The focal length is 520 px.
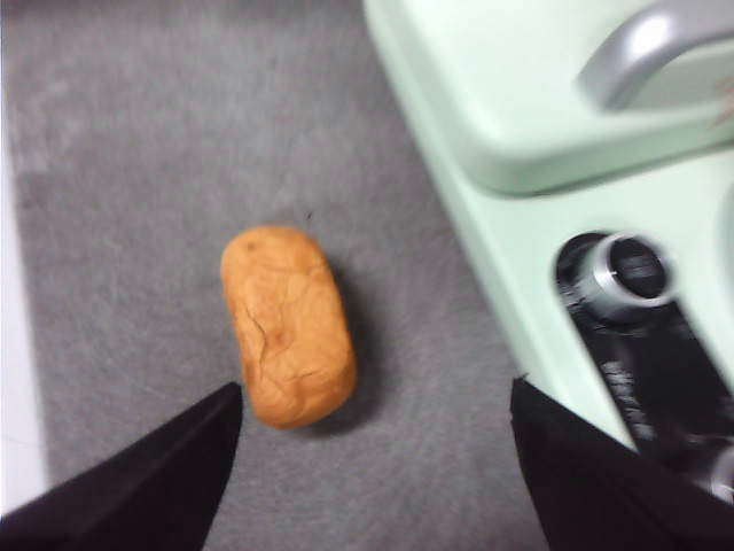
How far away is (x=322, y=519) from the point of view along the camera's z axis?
226 mm

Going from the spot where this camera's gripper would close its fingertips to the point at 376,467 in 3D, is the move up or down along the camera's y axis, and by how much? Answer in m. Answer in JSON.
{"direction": "down", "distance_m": 0.059}

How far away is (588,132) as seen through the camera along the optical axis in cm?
21.1

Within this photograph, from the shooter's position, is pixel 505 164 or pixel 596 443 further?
pixel 505 164

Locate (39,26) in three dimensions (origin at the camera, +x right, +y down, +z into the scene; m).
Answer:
(-0.210, -0.154, 0.322)

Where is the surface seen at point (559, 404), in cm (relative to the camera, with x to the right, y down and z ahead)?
(3.7, 2.7, 10.6)

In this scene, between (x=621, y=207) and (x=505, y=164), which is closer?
(x=505, y=164)

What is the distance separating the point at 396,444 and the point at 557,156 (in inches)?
5.75

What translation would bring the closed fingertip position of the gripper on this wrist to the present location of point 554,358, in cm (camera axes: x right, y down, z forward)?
(6.9, 0.4, 8.1)

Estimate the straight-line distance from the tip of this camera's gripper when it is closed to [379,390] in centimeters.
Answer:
13.0

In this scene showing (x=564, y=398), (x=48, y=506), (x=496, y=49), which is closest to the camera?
(x=48, y=506)

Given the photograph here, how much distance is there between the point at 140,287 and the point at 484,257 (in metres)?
0.17

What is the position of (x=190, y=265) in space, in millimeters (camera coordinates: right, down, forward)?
(-96, -4, 267)

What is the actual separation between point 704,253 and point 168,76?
0.997 ft

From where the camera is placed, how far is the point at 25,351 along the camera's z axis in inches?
9.57

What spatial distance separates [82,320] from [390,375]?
0.15 m

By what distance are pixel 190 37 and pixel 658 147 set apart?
0.907 ft

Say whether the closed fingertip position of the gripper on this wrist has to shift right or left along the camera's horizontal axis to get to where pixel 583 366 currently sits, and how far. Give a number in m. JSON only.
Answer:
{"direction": "right", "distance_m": 0.080}

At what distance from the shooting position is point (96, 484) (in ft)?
0.26

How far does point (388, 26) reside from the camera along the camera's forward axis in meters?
0.26

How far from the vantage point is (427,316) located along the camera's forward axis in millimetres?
267

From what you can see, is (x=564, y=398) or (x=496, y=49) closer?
(x=564, y=398)

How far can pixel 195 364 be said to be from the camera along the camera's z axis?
24.8 cm

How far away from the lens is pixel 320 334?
0.21 metres

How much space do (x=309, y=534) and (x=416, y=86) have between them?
0.21 meters

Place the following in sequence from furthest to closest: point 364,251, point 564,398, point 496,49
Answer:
point 364,251
point 496,49
point 564,398

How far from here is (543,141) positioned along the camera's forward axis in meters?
0.21
